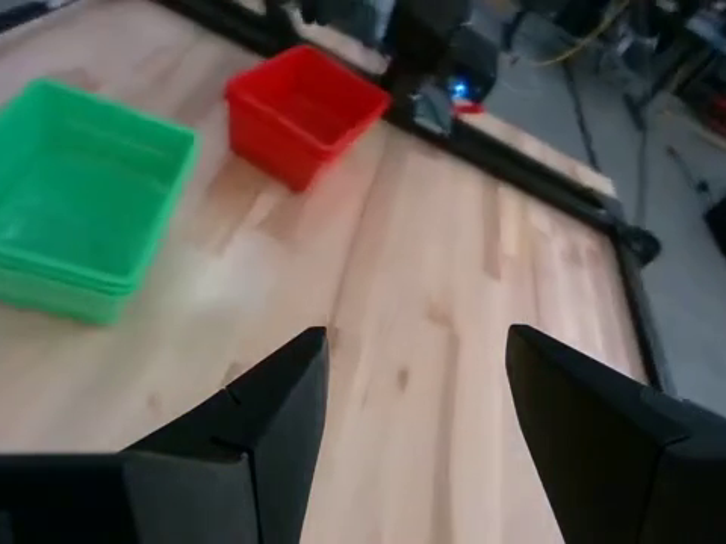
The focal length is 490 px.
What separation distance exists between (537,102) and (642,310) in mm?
2983

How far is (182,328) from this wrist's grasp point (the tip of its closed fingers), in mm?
279

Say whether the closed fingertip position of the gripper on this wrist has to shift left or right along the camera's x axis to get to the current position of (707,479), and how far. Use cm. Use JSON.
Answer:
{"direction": "right", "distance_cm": 2.0}

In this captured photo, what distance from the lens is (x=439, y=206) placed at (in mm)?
572

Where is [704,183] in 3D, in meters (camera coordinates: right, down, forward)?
(2.661, -0.690, 3.690)

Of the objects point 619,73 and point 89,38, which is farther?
point 619,73

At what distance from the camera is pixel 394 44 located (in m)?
0.591

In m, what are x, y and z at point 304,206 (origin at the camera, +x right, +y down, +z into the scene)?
(-0.056, -0.064, 0.480)

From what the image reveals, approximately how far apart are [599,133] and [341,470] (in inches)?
146.72

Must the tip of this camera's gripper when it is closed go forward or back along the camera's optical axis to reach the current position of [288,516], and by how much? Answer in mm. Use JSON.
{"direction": "back", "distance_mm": 33}

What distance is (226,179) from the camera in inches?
18.17

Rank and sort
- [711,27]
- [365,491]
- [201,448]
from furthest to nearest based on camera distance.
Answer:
[711,27] > [365,491] > [201,448]

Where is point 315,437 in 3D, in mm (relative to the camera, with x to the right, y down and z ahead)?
(-9, 31, 93)

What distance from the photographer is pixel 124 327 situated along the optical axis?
33.3cm

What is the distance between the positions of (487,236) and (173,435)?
54.0 centimetres

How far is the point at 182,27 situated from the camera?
0.593 meters

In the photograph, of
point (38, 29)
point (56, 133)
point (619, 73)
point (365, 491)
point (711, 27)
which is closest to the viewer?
point (365, 491)

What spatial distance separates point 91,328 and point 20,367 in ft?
0.143

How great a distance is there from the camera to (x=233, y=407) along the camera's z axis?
70 millimetres

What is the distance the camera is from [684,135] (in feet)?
14.158

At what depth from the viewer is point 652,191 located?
317.4cm

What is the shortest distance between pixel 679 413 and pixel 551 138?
3161 millimetres

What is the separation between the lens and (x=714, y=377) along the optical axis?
2.114 meters

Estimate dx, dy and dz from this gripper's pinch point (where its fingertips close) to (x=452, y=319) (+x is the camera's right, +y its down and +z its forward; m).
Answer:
(0.069, 0.027, 0.352)

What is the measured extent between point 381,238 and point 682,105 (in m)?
4.939

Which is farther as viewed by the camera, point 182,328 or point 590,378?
point 182,328

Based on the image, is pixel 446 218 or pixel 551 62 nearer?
pixel 446 218
